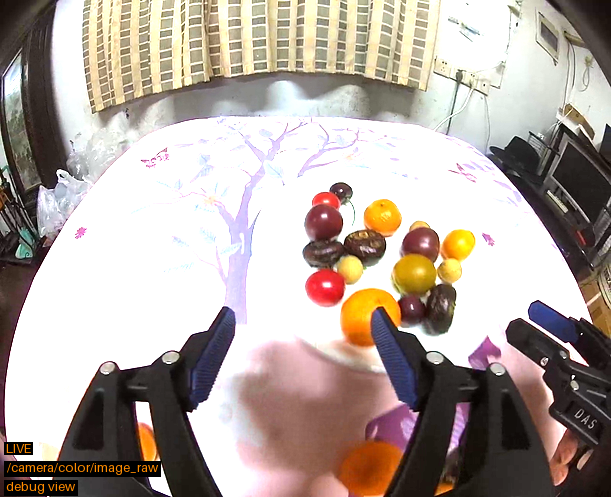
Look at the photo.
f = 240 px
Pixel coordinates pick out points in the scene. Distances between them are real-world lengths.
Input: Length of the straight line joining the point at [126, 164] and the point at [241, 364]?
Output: They're about 44.1 cm apart.
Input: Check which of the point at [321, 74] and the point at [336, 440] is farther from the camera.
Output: Farther: the point at [321, 74]
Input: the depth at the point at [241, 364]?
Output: About 16.2 cm from the camera.
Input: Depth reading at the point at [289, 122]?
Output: Close to 44.3 cm.
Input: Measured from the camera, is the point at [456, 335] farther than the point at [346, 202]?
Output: No
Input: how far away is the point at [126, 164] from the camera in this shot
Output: Close to 34.7 cm.
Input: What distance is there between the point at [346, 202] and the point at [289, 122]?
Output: That's roughly 28.2 cm.
